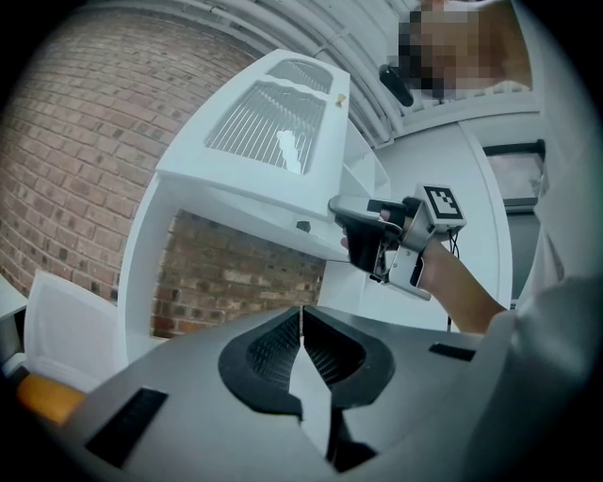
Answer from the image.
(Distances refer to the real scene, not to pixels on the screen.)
- Distance (pixel [331, 216], pixel [371, 294]): 75.2 centimeters
- depth of pixel [420, 263]: 14.7 centimeters
- pixel [397, 163]/pixel [331, 216] farther from lens: Pixel [397, 163]
- depth at pixel [345, 108]: 27.2 centimeters
- how much farther pixel [418, 161] is than pixel [371, 294]: 28.0 centimeters
- pixel [422, 239] camera depth: 13.3 centimeters
